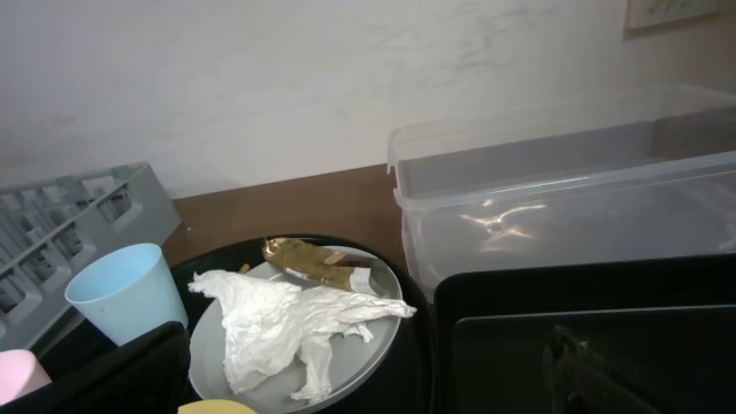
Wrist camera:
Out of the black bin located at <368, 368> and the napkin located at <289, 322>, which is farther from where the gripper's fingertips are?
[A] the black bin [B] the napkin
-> B
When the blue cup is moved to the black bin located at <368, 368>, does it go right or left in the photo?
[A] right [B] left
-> A
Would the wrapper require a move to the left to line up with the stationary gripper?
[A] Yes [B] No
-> B
